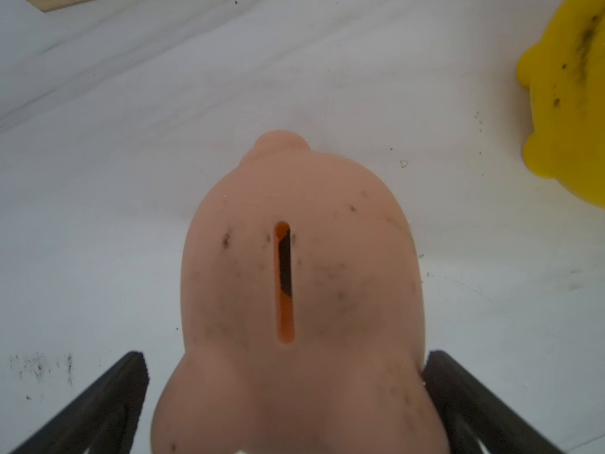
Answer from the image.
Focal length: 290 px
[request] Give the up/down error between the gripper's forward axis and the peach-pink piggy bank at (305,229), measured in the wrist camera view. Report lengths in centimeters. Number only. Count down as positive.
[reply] -4.6
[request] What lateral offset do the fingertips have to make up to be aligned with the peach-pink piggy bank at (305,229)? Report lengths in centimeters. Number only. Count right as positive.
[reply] 0.5
